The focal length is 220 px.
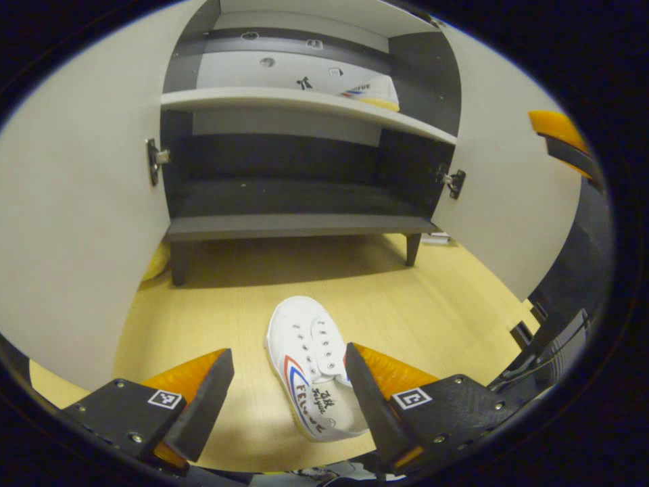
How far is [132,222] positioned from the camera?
0.416ft

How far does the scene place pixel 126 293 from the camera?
10.7cm

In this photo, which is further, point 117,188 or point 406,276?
point 406,276

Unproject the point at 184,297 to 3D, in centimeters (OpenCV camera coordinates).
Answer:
(-20.3, 9.2, 25.9)

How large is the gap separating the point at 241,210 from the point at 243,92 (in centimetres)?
19.3

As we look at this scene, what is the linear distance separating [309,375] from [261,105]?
0.378m

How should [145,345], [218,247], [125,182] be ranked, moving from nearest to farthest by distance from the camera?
[125,182] < [145,345] < [218,247]

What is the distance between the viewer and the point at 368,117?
0.871 ft

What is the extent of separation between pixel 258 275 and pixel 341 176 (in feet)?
1.145

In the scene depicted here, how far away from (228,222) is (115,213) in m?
0.163

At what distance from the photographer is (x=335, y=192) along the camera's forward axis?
425 millimetres

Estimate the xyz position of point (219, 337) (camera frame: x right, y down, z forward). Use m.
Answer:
(-0.127, 0.136, 0.223)

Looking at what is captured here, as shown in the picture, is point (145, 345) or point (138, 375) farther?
point (145, 345)

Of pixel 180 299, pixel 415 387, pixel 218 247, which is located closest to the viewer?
pixel 415 387

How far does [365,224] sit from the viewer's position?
0.318 meters

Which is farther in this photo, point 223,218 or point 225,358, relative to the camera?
point 223,218

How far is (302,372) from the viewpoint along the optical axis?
178 mm

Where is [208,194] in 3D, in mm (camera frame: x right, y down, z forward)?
(-201, -100, 331)

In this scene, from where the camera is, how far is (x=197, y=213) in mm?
270

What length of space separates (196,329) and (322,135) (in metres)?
0.498

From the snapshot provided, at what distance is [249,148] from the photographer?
16.00 inches

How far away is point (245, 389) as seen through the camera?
0.172 metres

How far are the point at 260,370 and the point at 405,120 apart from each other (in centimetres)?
40.9
